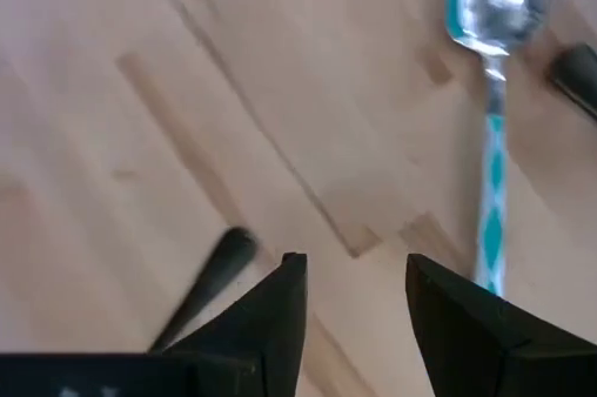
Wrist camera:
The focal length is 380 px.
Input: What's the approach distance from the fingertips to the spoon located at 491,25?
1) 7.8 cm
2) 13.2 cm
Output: 1
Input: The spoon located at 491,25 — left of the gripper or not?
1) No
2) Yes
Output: 1
